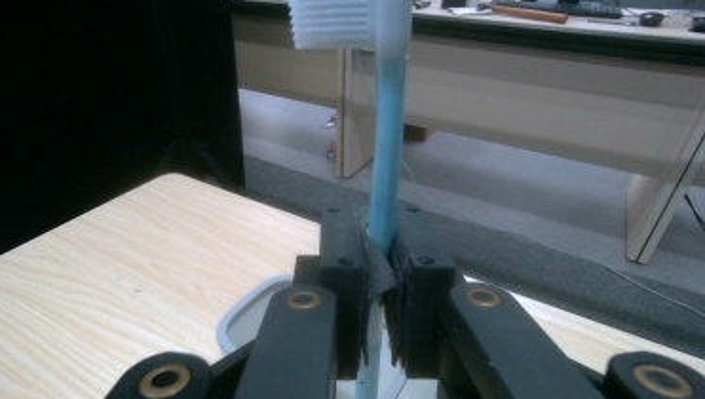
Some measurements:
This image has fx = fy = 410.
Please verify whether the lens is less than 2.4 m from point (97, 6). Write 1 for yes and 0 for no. 1
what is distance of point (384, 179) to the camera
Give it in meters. 0.085 m
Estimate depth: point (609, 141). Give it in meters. 1.263 m
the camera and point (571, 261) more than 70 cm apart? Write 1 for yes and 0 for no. 1
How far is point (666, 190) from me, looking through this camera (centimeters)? 137.6 cm
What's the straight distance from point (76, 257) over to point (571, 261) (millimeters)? 1480 mm
